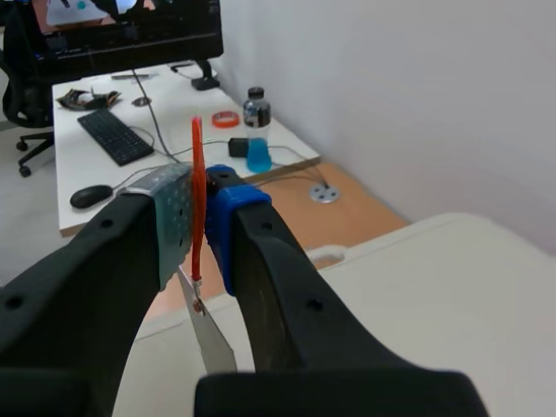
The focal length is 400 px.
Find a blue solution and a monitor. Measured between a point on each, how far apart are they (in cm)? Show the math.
Blue solution: at (259, 162), depth ≈ 105.4 cm
Monitor: at (103, 10), depth ≈ 120.2 cm
Gap across the image ≈ 65.9 cm
Depth gap = 120.2 - 105.4 = 14.8 cm
Total distance = √(gap across the image² + depth gap²) = √(65.9² + 14.8²) = 67.5 cm
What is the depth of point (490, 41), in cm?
59.5
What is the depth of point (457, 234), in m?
0.527
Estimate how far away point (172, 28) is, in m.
1.292
